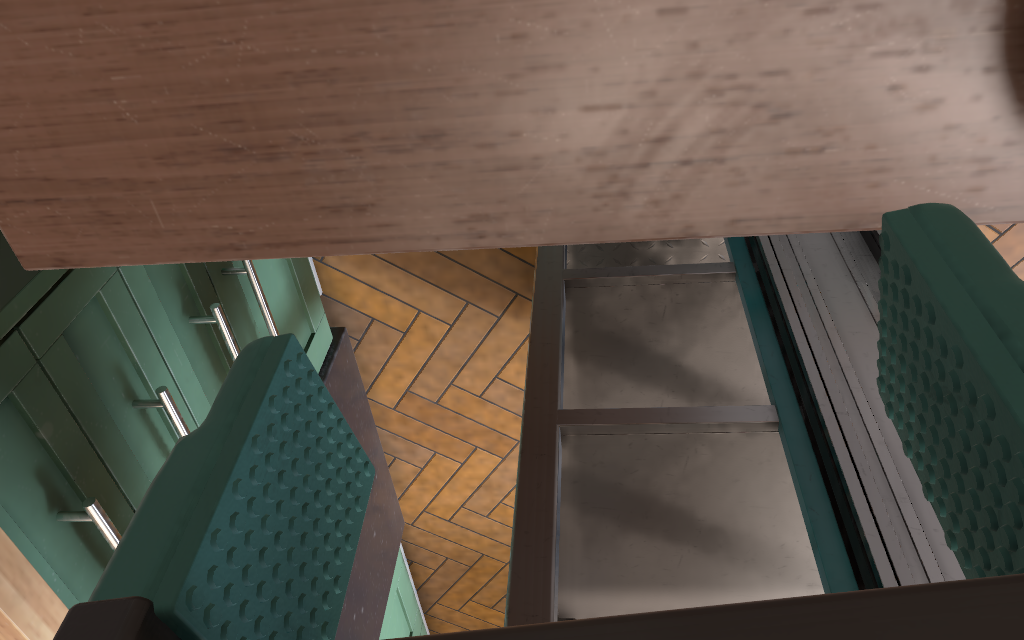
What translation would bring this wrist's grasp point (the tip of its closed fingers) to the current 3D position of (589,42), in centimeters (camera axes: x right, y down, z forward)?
(2.0, -12.6, 19.0)

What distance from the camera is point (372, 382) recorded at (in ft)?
5.39

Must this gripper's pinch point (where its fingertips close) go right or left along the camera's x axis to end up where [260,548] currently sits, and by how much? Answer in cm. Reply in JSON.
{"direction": "left", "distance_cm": 5.0}

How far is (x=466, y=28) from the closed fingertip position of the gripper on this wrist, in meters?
0.23

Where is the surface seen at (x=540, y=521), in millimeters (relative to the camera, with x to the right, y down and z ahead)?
(25, 180, 668)

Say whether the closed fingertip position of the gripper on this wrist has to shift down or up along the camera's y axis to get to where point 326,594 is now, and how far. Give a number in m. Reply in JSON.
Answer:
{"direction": "down", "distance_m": 0.038}

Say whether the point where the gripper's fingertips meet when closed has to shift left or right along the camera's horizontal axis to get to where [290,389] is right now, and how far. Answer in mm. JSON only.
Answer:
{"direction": "left", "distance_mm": 50}

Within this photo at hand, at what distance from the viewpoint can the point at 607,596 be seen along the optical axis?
0.94m

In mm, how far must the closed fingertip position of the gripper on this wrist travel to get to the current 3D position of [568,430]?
642

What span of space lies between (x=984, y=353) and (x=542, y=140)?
282 millimetres

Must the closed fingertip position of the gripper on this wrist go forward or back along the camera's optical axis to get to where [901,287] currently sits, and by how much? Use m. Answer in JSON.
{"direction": "back", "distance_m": 0.024}

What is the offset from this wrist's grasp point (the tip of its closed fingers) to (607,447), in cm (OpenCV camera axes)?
(8.5, 12.4, 64.2)

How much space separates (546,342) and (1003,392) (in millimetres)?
786

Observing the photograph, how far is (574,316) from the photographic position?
99.8cm

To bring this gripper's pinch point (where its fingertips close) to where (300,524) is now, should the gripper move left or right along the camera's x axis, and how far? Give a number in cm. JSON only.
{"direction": "left", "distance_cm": 4.7}

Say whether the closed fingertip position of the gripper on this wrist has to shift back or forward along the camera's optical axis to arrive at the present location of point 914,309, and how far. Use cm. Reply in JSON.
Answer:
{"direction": "back", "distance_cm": 3.0}

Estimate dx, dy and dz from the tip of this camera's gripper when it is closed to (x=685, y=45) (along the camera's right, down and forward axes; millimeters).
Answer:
(60, -124, 188)

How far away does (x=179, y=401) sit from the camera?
0.87 m

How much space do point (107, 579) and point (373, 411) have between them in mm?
1634

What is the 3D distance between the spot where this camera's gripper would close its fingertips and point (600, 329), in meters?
0.88
